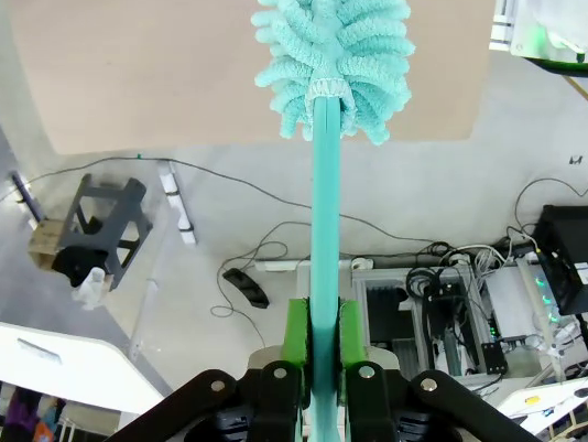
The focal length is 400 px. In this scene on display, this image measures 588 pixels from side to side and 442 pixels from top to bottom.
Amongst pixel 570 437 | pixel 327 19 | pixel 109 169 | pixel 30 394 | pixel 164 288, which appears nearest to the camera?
pixel 327 19

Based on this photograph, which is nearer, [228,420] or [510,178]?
[228,420]

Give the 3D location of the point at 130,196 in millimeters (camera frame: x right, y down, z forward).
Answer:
(-728, -104, 1677)

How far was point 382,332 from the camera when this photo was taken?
6.347 ft

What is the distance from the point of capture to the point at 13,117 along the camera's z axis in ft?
4.900

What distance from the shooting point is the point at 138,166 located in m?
1.662

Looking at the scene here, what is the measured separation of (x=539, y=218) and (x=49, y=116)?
78.06 inches

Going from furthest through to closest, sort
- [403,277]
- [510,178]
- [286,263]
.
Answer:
[286,263] → [403,277] → [510,178]

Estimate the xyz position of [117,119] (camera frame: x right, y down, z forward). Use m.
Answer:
(-0.239, -0.134, 0.490)

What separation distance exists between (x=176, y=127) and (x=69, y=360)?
3.296ft

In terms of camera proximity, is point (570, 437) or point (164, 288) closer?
point (164, 288)

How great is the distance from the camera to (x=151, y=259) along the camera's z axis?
6.818ft

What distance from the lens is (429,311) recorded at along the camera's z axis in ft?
5.792

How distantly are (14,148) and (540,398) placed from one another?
2674mm

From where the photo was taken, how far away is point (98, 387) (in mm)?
1232

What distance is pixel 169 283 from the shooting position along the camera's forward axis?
2.238 meters

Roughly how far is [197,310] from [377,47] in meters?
2.448

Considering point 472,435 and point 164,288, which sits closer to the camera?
point 472,435

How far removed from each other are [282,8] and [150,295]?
1493 millimetres

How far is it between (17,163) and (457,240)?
225.7 centimetres

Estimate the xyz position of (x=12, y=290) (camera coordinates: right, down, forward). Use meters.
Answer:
(-2.136, 0.532, 2.469)

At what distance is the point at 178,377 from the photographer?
10.659 ft

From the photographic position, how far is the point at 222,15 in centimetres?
39.1
